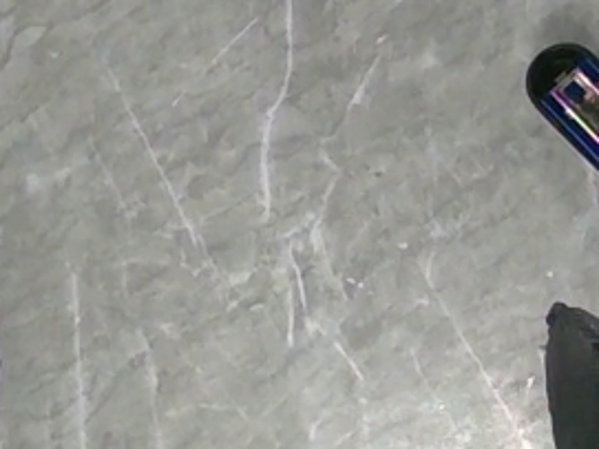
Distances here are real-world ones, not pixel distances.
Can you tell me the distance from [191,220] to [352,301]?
0.255 feet

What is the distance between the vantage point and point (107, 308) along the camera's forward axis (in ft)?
1.407

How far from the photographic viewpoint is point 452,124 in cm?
38.0

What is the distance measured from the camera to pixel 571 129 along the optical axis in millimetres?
345

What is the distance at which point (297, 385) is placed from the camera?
1.361ft

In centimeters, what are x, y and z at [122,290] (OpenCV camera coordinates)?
(-7.8, 2.9, 42.5)

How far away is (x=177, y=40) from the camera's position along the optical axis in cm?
39.9

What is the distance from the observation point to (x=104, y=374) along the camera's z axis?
1.426ft

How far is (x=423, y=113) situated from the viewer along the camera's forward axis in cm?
38.2

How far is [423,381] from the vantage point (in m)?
0.402

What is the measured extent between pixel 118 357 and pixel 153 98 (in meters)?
0.118

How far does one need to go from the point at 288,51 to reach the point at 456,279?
11.6 cm

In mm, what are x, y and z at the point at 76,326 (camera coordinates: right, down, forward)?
(-101, 46, 434)

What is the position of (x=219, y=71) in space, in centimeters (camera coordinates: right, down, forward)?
(-3.3, -6.4, 39.7)

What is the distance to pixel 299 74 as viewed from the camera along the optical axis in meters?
0.390

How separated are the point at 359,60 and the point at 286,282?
98 millimetres

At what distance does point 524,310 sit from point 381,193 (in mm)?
75

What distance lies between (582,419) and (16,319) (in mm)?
354
